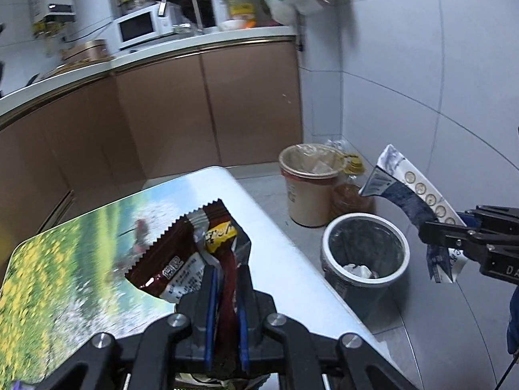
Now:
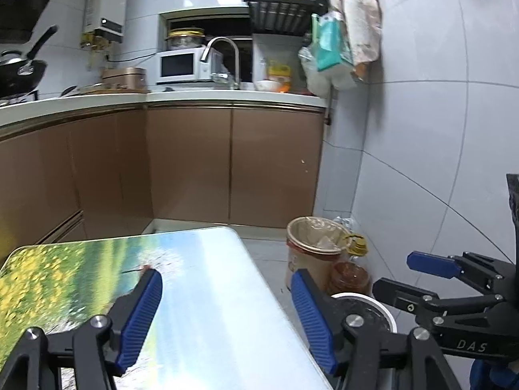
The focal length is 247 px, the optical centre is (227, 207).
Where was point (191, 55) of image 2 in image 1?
[148, 13]
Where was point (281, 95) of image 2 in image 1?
[247, 30]
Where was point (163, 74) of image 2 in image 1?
[124, 39]
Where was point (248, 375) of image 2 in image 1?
hidden
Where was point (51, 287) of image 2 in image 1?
[55, 271]
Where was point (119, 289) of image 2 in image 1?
[119, 252]
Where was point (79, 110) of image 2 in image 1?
[46, 94]
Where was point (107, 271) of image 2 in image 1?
[104, 238]
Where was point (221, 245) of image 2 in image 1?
[214, 184]
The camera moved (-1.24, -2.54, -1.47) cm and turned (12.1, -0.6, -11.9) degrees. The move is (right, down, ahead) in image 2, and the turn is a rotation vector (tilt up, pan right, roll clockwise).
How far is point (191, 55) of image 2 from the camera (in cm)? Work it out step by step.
Same point in image 1: (148, 13)
Lens distortion: too large to triangulate
Depth by eye ≈ 145.6 cm
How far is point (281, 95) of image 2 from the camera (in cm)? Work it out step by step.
Same point in image 1: (247, 30)
Lens distortion: too large to triangulate
Depth by eye ≈ 104.0 cm
